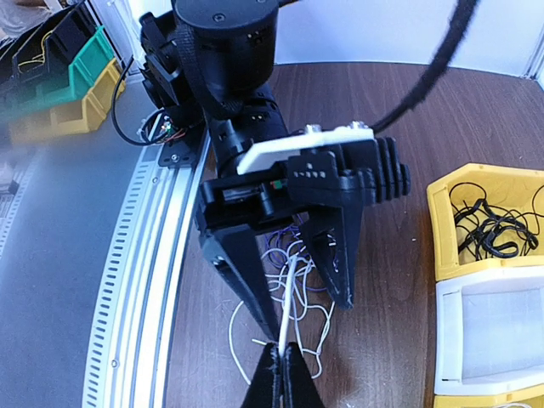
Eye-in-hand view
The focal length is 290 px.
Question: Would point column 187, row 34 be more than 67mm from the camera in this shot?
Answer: Yes.

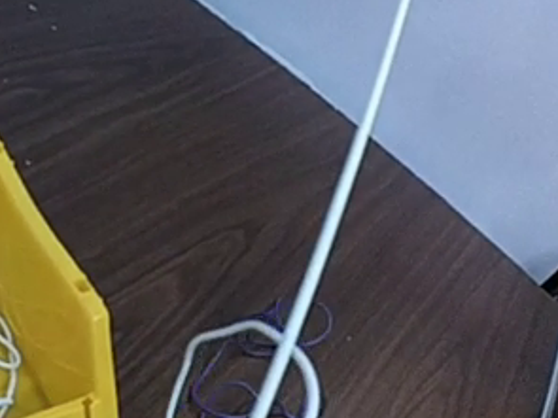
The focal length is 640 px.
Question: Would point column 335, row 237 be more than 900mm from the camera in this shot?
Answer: No.

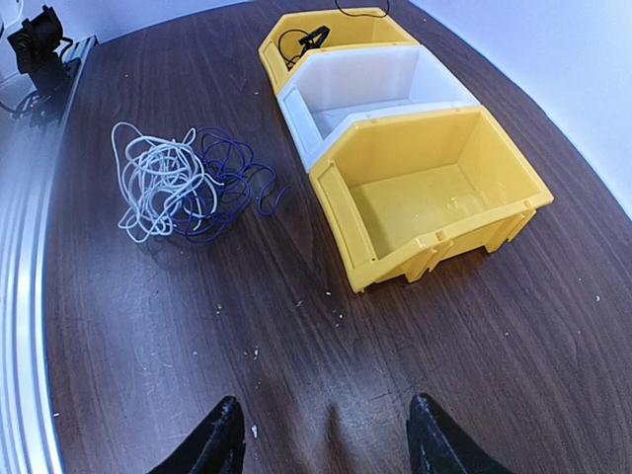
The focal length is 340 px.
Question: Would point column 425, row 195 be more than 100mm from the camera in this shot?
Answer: Yes.

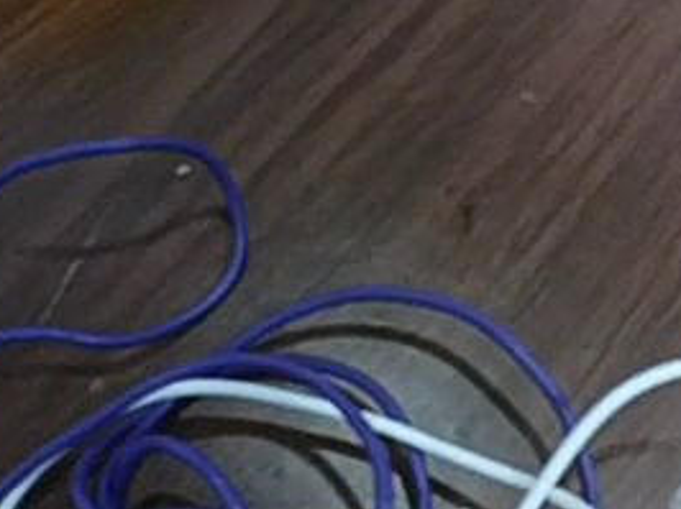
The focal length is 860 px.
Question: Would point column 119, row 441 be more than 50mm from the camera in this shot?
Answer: Yes.

